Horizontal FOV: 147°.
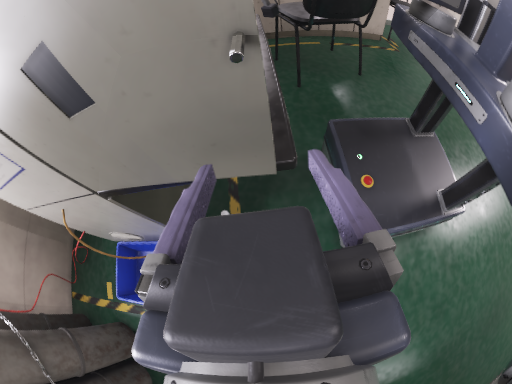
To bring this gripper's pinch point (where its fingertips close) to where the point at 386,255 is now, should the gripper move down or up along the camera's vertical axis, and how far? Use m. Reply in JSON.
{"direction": "down", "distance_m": 0.048}

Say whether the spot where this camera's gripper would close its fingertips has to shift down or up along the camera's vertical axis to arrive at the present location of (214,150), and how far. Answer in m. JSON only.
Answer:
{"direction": "up", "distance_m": 0.024}

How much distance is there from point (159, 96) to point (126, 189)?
0.867 ft

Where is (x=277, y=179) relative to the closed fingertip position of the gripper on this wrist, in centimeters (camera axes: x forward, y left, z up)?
(78.0, -9.8, 3.7)

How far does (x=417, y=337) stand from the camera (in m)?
0.543

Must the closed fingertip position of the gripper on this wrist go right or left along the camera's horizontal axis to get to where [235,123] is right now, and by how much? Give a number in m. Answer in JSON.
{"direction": "left", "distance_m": 0.023}

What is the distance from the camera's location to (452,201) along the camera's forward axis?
46.6 centimetres

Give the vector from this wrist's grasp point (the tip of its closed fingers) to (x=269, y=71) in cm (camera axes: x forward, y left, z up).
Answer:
(21.3, -2.5, 24.0)

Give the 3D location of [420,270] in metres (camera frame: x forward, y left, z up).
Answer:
(0.670, -0.781, -0.373)

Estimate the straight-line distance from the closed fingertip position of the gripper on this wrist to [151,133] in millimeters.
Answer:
120

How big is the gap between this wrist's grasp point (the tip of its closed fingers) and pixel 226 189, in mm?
812

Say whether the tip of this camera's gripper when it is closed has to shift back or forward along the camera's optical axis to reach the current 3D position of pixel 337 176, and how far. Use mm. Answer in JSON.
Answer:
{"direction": "back", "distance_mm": 49}

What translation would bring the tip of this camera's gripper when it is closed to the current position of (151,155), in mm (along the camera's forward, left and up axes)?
(54, 133, 22)

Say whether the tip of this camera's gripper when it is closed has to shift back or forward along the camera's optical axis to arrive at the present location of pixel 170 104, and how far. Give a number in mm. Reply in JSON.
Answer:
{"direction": "back", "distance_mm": 18}

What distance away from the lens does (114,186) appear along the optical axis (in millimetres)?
301

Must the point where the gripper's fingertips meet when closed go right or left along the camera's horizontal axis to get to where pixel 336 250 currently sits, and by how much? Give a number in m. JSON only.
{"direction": "right", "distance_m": 0.023}

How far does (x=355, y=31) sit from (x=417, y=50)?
1728 millimetres

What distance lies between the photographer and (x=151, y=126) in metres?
0.172

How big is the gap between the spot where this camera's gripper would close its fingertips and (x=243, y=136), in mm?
49

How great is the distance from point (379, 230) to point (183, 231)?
94 mm
